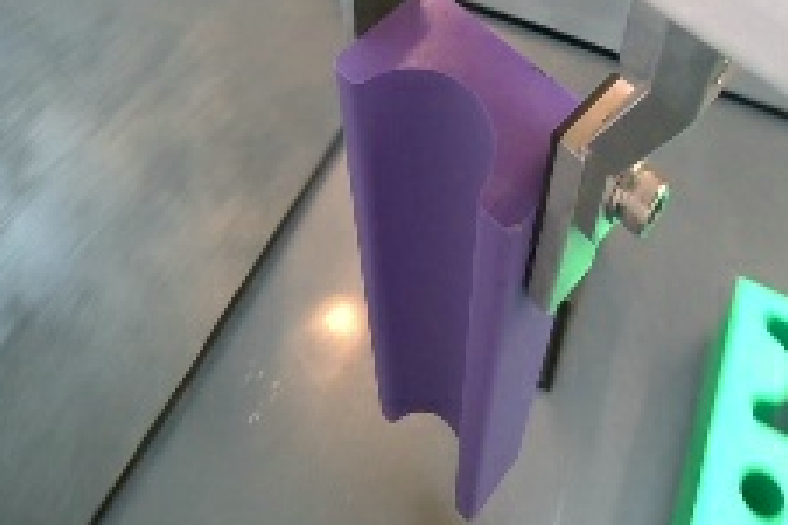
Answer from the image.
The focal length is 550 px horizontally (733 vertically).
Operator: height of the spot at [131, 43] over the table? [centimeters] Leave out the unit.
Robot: 10.7
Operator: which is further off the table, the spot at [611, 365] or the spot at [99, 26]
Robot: spot at [99, 26]
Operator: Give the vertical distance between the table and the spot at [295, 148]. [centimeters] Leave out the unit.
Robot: 2.4
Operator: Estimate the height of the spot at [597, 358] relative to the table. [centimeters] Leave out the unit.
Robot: 0.0
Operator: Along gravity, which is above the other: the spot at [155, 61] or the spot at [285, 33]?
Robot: spot at [155, 61]
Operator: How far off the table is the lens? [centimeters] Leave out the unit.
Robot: 32.2
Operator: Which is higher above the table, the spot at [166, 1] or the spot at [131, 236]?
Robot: spot at [166, 1]
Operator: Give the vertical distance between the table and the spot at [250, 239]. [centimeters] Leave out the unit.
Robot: 1.7
